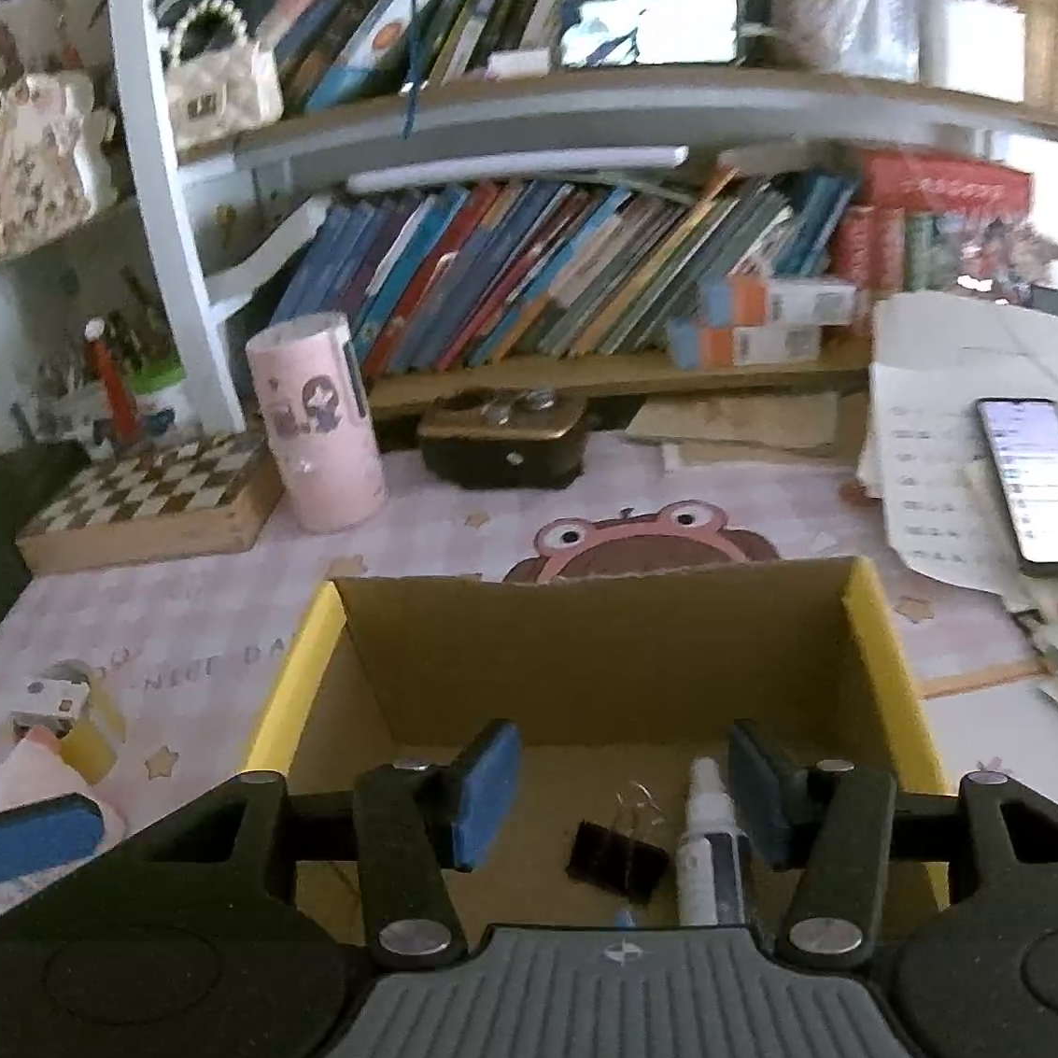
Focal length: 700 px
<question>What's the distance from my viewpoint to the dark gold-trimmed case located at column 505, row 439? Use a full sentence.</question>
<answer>The estimated depth of the dark gold-trimmed case located at column 505, row 439 from the camera is 55.2 centimeters.</answer>
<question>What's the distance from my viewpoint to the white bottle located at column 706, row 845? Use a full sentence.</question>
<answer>The estimated depth of the white bottle located at column 706, row 845 from the camera is 28.2 centimeters.</answer>
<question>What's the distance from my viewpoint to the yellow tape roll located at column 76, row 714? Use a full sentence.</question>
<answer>The estimated depth of the yellow tape roll located at column 76, row 714 from the camera is 33.0 centimeters.</answer>
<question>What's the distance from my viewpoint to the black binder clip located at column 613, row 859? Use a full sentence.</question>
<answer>The estimated depth of the black binder clip located at column 613, row 859 from the camera is 30.3 centimeters.</answer>
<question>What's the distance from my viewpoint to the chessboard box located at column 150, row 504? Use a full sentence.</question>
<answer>The estimated depth of the chessboard box located at column 150, row 504 from the camera is 52.6 centimeters.</answer>
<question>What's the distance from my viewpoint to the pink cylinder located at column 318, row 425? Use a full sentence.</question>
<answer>The estimated depth of the pink cylinder located at column 318, row 425 from the camera is 49.5 centimeters.</answer>
